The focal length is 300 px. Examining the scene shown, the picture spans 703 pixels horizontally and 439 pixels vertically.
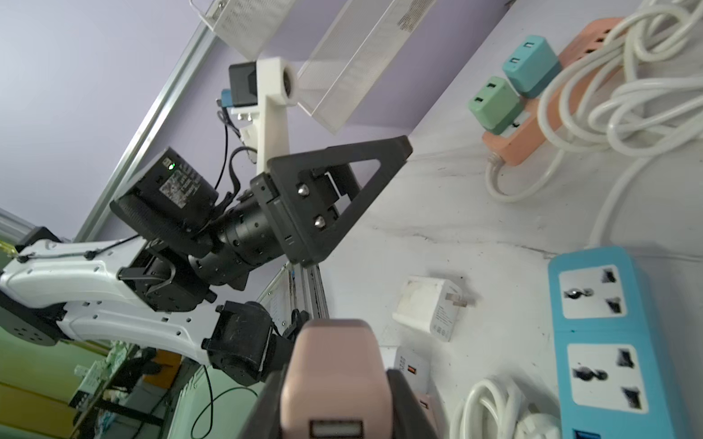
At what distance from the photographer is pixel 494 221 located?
347mm

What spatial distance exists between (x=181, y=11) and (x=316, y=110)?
0.968 feet

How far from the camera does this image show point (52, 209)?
0.564 metres

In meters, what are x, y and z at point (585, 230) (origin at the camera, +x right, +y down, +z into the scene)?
(0.198, 0.008, 0.270)

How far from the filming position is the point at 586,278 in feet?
0.729

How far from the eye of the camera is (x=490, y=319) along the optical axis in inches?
11.53

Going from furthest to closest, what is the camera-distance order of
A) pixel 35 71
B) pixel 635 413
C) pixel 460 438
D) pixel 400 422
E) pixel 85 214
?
1. pixel 85 214
2. pixel 35 71
3. pixel 460 438
4. pixel 635 413
5. pixel 400 422

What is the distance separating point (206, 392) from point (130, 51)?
703 millimetres

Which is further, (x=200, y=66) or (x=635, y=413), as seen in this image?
(x=200, y=66)

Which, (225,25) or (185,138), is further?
(185,138)

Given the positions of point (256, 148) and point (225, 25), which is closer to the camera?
point (256, 148)

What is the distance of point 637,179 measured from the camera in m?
0.260

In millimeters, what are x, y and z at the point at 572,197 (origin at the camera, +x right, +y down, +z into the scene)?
(204, -20, 294)

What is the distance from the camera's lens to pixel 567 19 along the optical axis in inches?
16.81

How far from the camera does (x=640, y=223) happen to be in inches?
9.55

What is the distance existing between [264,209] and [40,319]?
37.5 centimetres

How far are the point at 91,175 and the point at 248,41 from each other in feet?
1.322

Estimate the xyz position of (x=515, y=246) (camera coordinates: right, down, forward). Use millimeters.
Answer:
(162, 25, 312)

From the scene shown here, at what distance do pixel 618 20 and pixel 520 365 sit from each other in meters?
0.328

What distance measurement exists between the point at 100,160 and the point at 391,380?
0.695 meters

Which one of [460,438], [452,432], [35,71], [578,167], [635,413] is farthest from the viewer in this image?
[35,71]

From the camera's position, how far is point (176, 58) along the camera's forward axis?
1.704 ft

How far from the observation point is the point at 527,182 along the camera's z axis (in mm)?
340
